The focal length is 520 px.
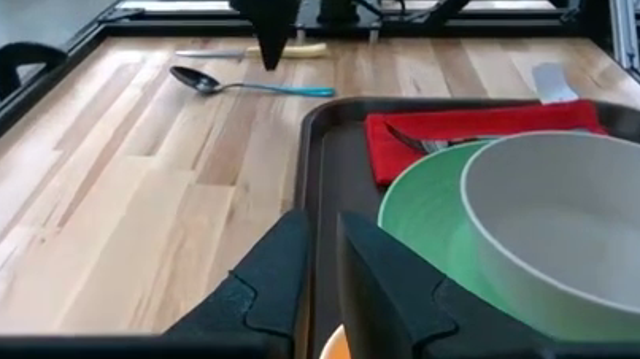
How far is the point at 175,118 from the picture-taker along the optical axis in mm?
578

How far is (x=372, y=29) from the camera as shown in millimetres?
764

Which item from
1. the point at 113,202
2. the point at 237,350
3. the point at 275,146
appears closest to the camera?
the point at 237,350

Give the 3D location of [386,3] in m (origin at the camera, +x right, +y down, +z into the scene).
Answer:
(0.107, -0.284, 0.826)

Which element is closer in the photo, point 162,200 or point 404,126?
point 162,200

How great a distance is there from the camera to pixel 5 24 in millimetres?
3297

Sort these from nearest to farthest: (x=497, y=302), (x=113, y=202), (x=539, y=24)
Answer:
(x=497, y=302) → (x=113, y=202) → (x=539, y=24)

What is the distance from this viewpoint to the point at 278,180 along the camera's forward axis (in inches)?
19.04

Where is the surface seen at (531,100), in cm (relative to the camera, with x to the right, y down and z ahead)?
(23.0, -8.7, 57.7)

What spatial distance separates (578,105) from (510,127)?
0.239 ft

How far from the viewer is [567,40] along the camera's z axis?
2.502ft

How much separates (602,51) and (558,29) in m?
0.069

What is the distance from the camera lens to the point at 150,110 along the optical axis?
0.592m

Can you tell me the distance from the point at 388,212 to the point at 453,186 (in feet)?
0.250

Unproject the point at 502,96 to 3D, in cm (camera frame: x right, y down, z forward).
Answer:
(21.3, -9.9, 61.6)

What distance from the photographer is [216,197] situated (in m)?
0.460

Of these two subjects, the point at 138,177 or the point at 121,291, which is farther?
the point at 138,177

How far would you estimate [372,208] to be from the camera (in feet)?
1.468

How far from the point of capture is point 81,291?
14.51 inches

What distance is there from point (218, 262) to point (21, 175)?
243mm

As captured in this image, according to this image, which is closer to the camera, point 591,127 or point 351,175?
point 351,175

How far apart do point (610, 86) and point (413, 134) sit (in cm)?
28.4

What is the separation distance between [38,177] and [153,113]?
15.2 centimetres
